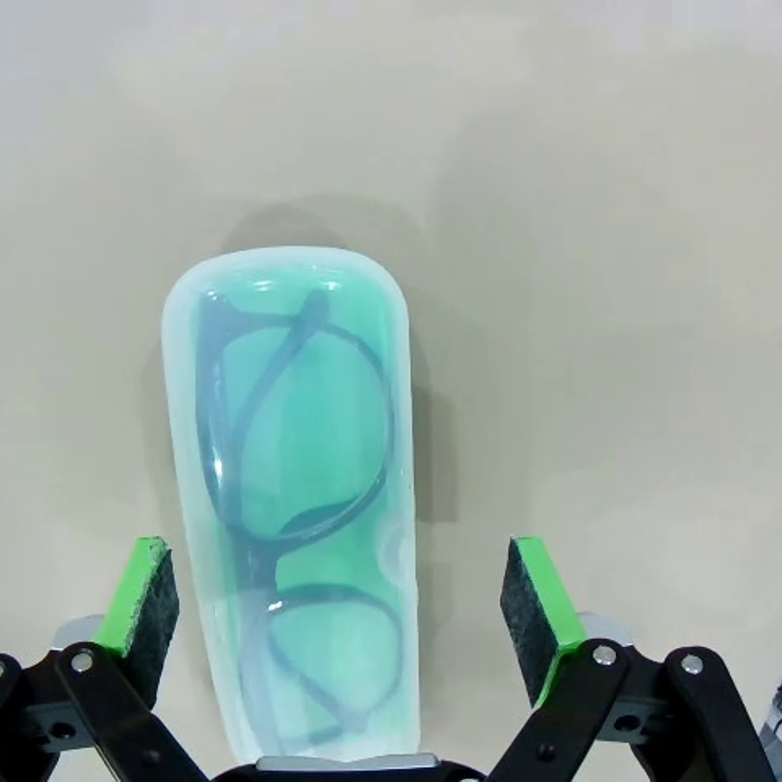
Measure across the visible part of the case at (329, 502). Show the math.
Real size ≈ 6.2 cm
Opposite edges: (182, 507), (413, 500)
Apparent size = √((413 - 182)² + (507 - 500)²) = 231 px
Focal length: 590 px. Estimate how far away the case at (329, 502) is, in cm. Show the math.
Distance from the camera = focal length × real size / apparent size = 590 × 6.2 / 231 = 15.8 cm
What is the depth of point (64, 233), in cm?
15.1
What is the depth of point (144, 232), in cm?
15.3
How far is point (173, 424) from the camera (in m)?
0.15
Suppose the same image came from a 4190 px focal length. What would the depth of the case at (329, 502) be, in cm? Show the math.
Distance from the camera = focal length × real size / apparent size = 4190 × 6.2 / 231 = 112.5 cm
